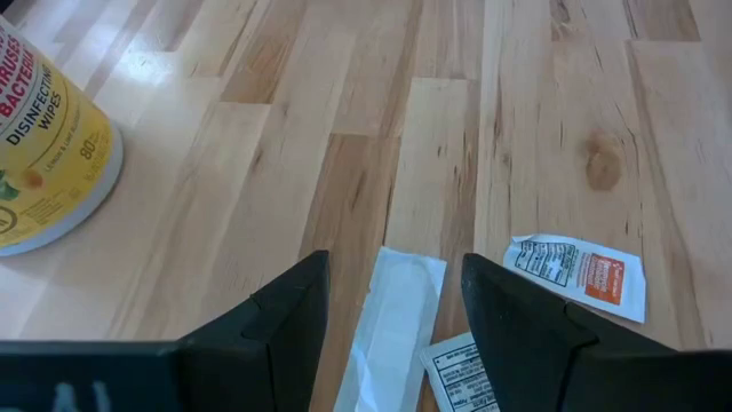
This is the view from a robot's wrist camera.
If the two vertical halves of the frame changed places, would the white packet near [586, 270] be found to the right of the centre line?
No
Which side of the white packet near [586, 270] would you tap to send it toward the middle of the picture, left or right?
Right
